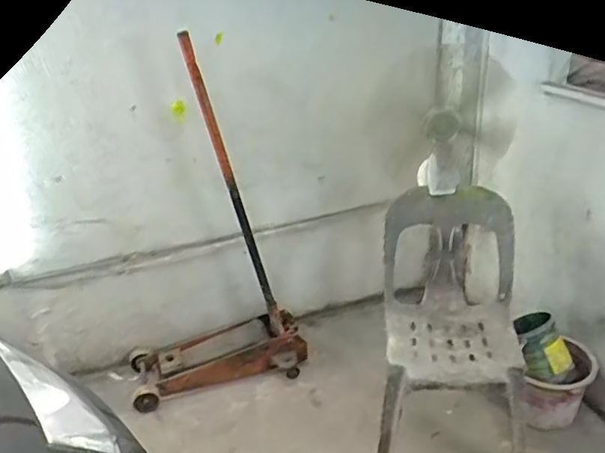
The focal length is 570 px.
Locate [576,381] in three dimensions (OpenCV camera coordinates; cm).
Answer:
(85.7, 48.7, 177.9)

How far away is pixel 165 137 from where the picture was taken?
1907 millimetres

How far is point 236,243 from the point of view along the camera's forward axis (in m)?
2.04

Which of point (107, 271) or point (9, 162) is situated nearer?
point (9, 162)

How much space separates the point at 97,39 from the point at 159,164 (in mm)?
440

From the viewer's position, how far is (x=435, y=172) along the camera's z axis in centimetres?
182.9

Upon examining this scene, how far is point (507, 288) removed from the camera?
1.66m

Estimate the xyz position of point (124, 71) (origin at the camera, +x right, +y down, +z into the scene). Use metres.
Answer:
(-0.549, -0.480, 1.753)

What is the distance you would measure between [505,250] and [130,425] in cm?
142.9

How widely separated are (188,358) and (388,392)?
801mm

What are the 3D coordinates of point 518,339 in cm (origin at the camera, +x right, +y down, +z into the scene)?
(65.4, 34.4, 172.0)

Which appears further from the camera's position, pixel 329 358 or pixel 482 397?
pixel 329 358

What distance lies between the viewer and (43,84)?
5.726 ft

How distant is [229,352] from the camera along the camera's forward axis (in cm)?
212.8

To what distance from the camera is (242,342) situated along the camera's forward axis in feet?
7.05

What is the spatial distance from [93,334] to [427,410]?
4.103 feet

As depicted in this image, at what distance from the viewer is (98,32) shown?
1684mm

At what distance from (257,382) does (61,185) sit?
0.98m

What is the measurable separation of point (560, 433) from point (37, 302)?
6.077ft

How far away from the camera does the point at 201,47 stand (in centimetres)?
195.2

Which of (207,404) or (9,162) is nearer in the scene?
(9,162)
